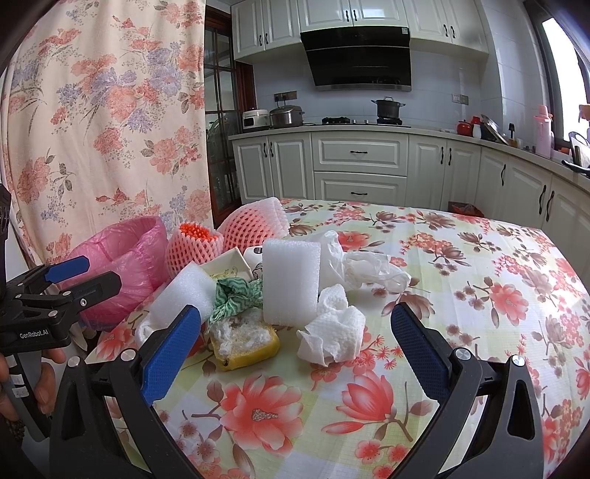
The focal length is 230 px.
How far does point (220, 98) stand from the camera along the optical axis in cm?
188.1

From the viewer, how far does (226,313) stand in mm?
210

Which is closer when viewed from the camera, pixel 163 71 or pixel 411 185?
pixel 163 71

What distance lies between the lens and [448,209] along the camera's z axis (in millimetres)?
1397

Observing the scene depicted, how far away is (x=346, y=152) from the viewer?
1585 mm

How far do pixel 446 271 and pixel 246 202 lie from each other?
6.800 feet

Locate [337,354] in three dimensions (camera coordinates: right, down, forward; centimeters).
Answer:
(3.4, 9.2, 17.2)

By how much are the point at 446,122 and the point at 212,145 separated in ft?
7.382

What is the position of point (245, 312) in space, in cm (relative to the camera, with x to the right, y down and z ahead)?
(-5.3, 7.2, 22.7)

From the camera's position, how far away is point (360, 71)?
1.507 meters

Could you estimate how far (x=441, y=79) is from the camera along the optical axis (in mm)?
1336

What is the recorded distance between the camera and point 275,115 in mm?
1754

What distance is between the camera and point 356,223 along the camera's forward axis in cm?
44.9

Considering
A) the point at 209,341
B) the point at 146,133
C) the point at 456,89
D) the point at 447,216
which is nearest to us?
the point at 209,341

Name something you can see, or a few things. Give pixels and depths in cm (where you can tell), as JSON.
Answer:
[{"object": "yellow sponge", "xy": [247, 343], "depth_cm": 19.4}, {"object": "green-and-white striped cloth", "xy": [236, 299], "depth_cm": 21.8}, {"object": "table", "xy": [461, 295], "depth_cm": 24.0}, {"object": "clear crumpled plastic bag", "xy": [361, 269]}]

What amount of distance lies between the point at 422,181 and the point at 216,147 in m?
1.893

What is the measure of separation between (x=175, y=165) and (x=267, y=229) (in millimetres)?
515

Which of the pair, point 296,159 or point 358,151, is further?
point 296,159
